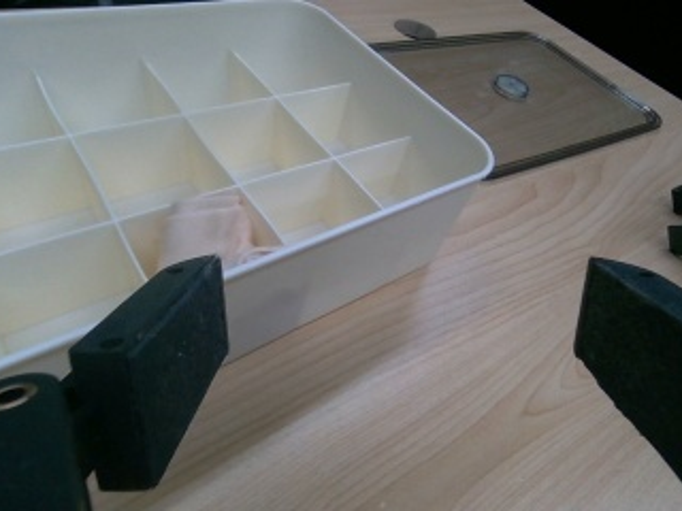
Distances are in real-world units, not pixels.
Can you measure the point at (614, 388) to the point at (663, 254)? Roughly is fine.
Approximately 0.32m.

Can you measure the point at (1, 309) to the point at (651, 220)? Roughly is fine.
Approximately 0.43m.

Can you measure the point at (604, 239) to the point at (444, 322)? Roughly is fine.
Approximately 0.16m.

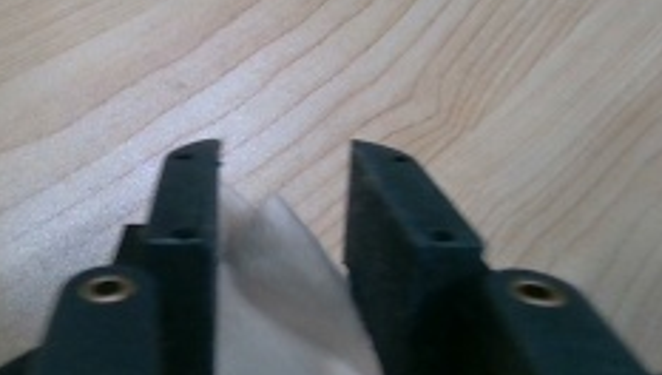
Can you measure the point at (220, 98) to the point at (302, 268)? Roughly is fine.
Approximately 0.06m.

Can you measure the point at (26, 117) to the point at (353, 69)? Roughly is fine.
Approximately 0.09m.

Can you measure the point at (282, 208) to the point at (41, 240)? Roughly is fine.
Approximately 0.05m.

